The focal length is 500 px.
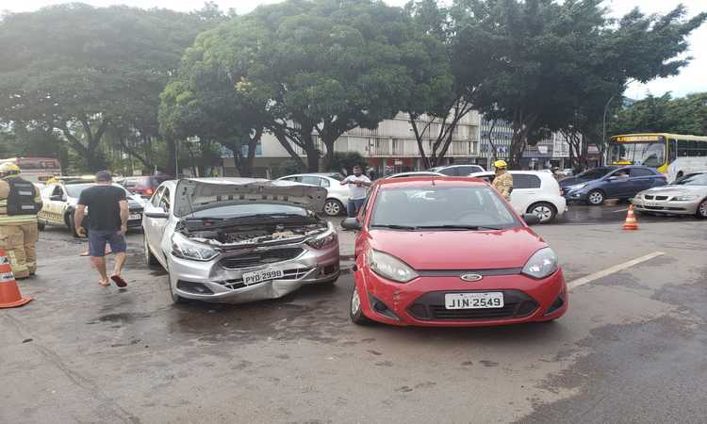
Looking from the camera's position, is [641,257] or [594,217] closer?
[641,257]

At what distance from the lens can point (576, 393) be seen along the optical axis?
335cm

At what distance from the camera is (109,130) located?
1610 inches

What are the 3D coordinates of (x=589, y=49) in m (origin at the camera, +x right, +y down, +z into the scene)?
(10.76, -7.41, 22.77)

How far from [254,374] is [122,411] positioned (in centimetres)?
93

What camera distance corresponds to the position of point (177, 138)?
25656 millimetres

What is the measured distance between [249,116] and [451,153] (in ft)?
173

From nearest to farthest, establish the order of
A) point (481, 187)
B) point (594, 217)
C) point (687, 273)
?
point (481, 187) < point (687, 273) < point (594, 217)

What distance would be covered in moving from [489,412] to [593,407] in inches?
26.1

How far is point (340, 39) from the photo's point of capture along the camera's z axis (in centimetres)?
1977

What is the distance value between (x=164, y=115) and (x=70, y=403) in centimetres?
2271

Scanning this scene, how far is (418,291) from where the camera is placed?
158 inches

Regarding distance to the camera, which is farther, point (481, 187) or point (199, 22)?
point (199, 22)

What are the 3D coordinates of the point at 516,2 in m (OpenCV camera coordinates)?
(7.54, -9.72, 23.17)

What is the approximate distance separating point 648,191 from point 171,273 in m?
13.4

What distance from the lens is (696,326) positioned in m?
4.66

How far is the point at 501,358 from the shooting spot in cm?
396

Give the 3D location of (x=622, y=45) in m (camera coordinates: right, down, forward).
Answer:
(12.06, -7.45, 22.39)

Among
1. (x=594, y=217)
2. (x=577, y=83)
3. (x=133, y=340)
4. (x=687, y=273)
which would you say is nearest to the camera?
(x=133, y=340)

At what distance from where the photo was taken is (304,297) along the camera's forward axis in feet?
19.8

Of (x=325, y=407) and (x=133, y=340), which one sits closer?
(x=325, y=407)

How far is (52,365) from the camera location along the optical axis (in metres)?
4.14

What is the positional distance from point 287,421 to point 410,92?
19.5 meters
